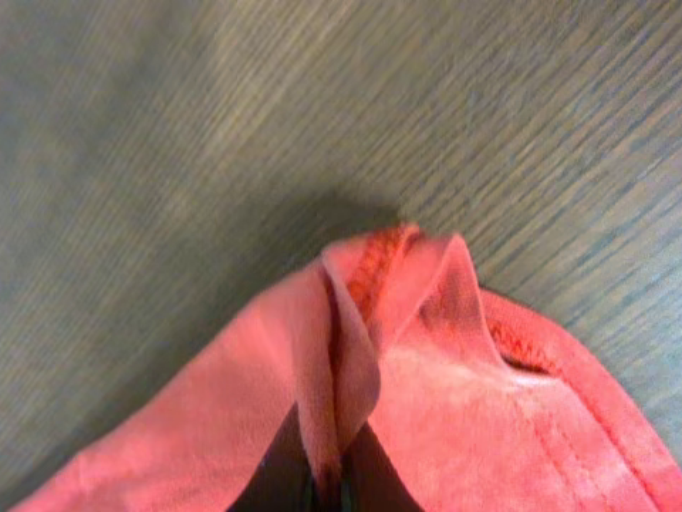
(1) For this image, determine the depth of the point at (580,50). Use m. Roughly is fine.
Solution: That's 0.11 m.
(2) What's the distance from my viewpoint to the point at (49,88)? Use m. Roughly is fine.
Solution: The depth is 0.15 m.
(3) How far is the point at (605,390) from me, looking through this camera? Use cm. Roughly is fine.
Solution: That's 11 cm.
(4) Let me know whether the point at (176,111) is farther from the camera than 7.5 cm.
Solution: yes
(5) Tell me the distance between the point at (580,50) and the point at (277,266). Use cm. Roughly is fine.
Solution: Approximately 10 cm.
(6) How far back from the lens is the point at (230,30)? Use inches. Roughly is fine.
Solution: Roughly 5 in.
